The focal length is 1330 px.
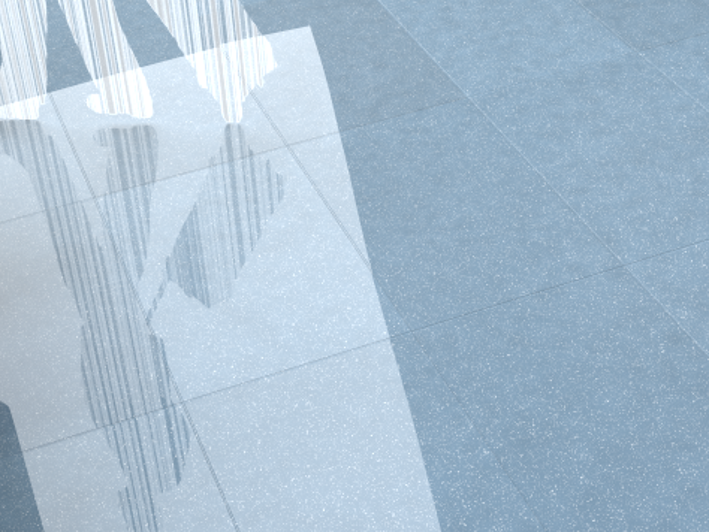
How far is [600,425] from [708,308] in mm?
409

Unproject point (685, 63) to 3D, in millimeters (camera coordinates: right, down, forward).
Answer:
(856, -527, 3477)

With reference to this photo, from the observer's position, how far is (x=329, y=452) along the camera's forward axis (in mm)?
2488

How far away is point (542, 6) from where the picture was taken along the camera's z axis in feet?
12.3

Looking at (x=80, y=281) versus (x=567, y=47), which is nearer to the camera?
(x=80, y=281)

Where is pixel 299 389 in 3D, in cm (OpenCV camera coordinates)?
(-11, 24, 262)

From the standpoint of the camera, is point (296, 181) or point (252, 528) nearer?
point (252, 528)

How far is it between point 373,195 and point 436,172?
17 centimetres

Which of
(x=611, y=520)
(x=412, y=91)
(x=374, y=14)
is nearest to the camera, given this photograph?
(x=611, y=520)

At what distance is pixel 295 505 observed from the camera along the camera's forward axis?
239cm

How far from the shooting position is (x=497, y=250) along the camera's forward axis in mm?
2921

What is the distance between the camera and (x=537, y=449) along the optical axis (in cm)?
248

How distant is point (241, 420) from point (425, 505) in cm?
40

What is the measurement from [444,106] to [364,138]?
24 cm

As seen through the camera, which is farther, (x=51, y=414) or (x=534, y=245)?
(x=534, y=245)

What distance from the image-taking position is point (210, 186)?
315cm

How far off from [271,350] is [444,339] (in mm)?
352

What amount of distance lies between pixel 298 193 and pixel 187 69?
66cm

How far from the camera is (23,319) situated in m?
2.80

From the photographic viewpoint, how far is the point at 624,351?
267 centimetres

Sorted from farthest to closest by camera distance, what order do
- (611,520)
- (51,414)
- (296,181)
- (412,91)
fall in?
(412,91) > (296,181) > (51,414) > (611,520)

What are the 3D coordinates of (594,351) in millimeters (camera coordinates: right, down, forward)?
(473, 169, 2668)

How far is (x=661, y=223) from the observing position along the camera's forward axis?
2.97 m
